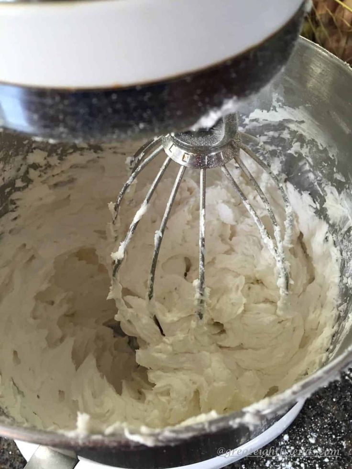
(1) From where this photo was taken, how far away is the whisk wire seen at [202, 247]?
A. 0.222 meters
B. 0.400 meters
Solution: B
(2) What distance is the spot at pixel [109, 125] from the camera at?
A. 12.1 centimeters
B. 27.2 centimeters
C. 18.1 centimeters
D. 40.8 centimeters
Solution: B
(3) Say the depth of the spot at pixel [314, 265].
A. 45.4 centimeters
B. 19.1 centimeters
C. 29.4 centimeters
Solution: A
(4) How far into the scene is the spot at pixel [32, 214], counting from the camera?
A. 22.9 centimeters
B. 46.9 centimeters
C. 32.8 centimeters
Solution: B
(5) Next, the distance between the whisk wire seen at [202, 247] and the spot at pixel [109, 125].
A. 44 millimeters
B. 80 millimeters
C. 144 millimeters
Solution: C
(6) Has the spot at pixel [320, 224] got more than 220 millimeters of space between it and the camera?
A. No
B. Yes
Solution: B
